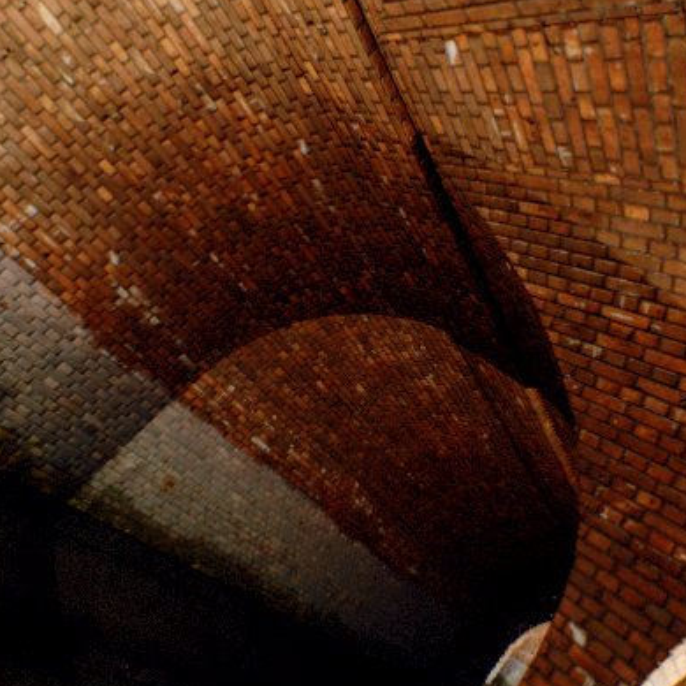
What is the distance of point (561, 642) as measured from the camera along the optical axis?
3.33m

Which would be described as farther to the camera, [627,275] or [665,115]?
[627,275]

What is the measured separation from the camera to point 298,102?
4569 mm

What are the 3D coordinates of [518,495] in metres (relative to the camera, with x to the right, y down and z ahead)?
(3.01, 2.64, 9.47)

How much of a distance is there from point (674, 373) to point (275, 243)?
393 cm

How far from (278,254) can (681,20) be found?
4.27 meters

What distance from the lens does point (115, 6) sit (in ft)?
14.2

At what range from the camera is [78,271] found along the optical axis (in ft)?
17.7

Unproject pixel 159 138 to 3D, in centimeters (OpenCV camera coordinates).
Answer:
(-160, -176, 505)

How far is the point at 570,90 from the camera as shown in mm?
2780

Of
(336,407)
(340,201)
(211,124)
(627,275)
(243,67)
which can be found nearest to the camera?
(627,275)

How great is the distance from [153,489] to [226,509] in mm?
1114

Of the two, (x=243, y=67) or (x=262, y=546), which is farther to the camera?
(x=262, y=546)

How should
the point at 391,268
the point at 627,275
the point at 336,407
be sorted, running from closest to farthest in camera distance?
the point at 627,275, the point at 391,268, the point at 336,407

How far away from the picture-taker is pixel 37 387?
5538mm

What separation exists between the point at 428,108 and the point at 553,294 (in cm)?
144

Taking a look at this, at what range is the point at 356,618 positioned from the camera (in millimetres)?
9995

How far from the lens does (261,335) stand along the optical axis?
6635 mm

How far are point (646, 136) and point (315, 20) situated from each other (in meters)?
2.08

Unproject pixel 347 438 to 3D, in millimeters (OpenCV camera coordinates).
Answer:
(69, 1419, 8121)

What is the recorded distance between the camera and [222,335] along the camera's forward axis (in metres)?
6.44

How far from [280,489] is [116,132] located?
4935 mm

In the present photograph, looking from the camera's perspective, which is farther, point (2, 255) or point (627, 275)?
point (2, 255)
